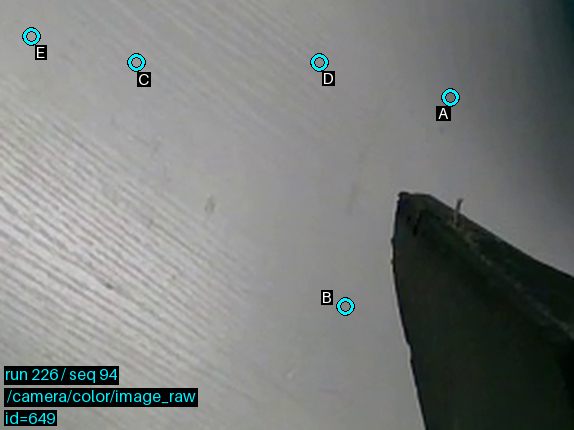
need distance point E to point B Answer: 17cm.
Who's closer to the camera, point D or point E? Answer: Point E.
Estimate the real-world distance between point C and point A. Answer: 15cm.
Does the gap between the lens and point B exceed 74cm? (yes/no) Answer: No.
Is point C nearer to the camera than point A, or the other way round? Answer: Point C.
